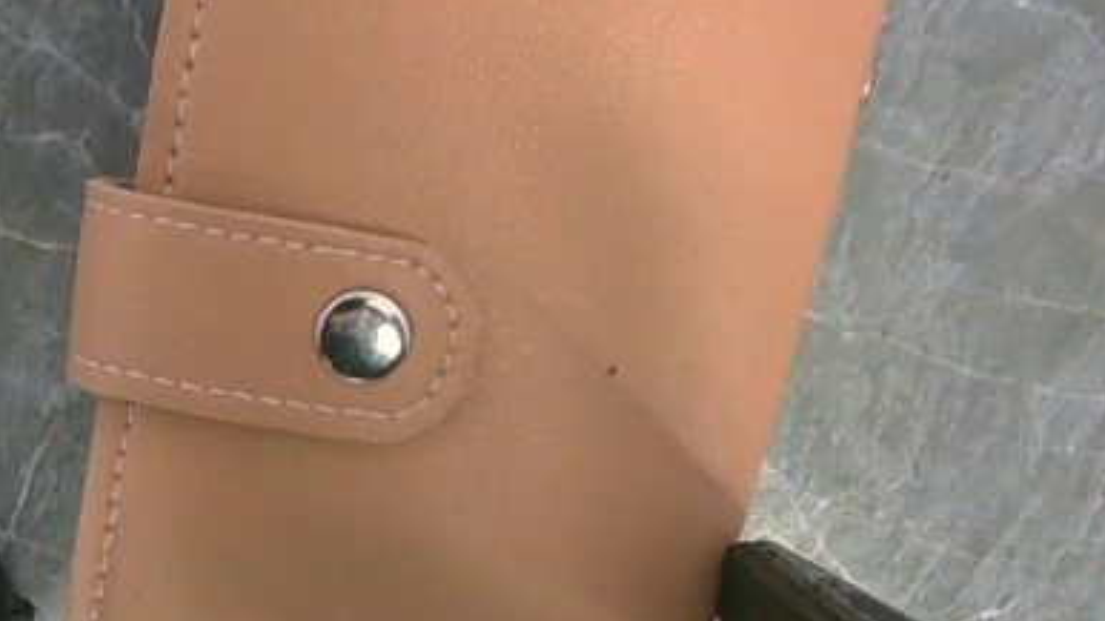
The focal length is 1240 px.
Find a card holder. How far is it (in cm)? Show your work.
Position in the image: (450, 253)
Opposite edges: (84, 220), (783, 386)
Apparent size = sqrt((783 - 84)**2 + (386 - 220)**2) = 718 px
Physical size ~ 7.6 cm
Distance = focal length * physical size / apparent size = 1240 * 7.6 / 718 = 13.1 cm
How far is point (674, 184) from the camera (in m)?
0.126
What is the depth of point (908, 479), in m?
0.161
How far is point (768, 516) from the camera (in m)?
0.161
